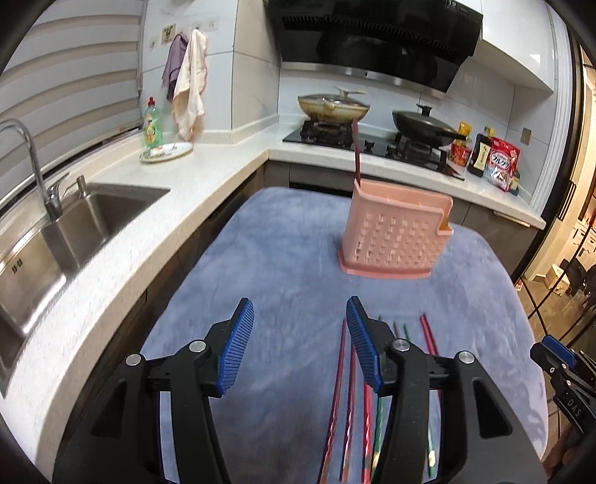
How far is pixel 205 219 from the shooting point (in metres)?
0.461

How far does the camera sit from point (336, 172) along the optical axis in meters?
0.758

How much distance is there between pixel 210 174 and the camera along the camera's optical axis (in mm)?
537

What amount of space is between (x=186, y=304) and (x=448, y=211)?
18.18 inches

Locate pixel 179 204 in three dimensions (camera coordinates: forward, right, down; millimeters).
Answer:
(413, -238, -75)

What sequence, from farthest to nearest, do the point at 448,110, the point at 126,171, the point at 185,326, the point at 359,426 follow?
1. the point at 448,110
2. the point at 126,171
3. the point at 185,326
4. the point at 359,426

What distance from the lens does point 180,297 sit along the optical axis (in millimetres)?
308

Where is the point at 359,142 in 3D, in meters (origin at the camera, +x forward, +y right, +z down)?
(0.919, 0.271, -0.438)

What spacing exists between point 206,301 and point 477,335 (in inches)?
17.79

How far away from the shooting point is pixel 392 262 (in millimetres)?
363

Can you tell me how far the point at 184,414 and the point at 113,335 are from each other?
0.298m

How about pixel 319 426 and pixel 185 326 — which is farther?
pixel 185 326

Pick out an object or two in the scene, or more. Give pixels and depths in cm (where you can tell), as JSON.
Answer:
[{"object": "green soap bottle", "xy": [152, 124], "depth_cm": 69.9}, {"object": "stove", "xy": [372, 144], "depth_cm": 79.6}, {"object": "plate", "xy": [167, 152], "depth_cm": 67.9}, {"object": "steel sink", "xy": [74, 237]}, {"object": "pink perforated utensil holder", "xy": [396, 234], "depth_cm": 32.7}, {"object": "blue cloth", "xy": [283, 268], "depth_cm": 38.1}]

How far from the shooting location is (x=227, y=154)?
67.4 centimetres

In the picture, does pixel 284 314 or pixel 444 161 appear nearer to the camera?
pixel 284 314

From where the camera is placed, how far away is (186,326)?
10.73 inches

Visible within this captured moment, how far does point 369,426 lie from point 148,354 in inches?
11.25

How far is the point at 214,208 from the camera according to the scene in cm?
47.3
